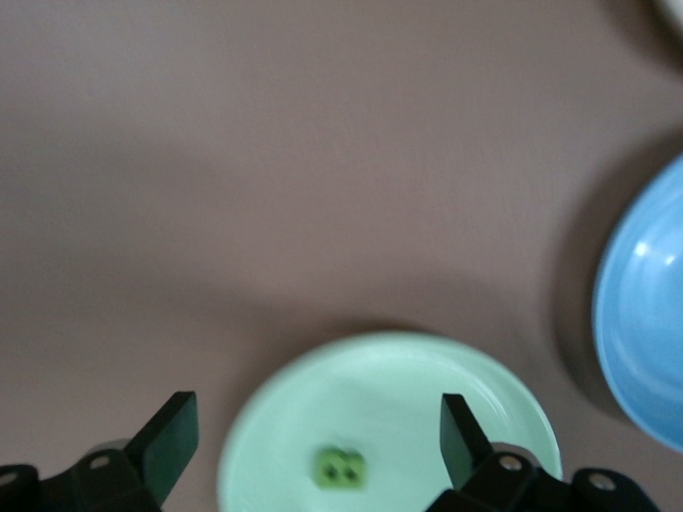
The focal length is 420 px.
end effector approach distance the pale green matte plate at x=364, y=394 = 9 cm
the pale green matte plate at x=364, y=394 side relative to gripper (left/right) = Right
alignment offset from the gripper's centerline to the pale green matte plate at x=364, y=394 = 2 cm right, then 3 cm down
